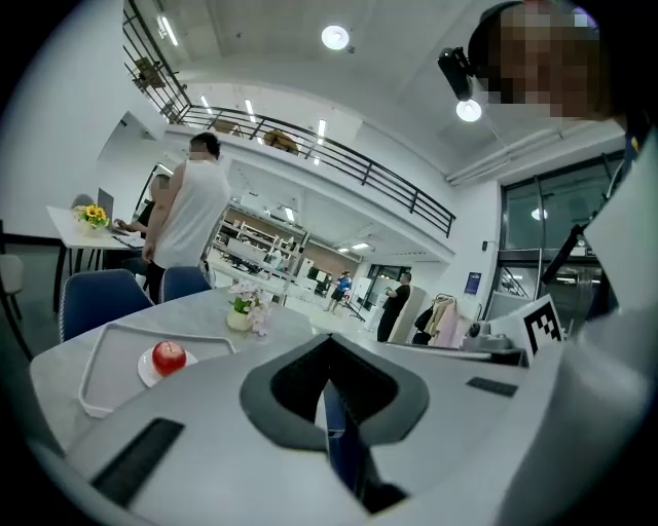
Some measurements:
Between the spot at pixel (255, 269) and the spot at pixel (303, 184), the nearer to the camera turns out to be the spot at pixel (303, 184).
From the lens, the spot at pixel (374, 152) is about 3.24 metres away.
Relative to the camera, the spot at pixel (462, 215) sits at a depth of 3.23 metres.
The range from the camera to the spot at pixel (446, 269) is 3.31 metres.
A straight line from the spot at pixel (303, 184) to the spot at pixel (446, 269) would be 3.80 metres long.
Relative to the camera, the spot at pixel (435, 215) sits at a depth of 3.40 metres.
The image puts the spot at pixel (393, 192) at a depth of 3.21 metres.
